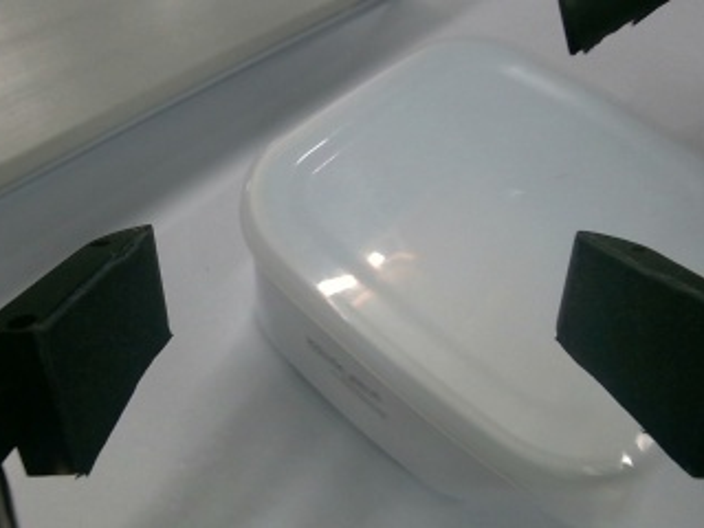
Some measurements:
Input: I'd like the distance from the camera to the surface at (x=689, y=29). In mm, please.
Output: 343 mm.
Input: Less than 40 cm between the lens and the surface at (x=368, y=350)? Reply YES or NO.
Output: YES.
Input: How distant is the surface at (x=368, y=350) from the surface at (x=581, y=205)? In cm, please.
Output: 13.1 cm.
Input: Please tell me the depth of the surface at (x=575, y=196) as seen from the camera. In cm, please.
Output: 22.9 cm.
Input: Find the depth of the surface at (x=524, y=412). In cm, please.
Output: 16.4 cm.
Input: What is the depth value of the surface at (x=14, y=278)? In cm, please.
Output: 15.7 cm.
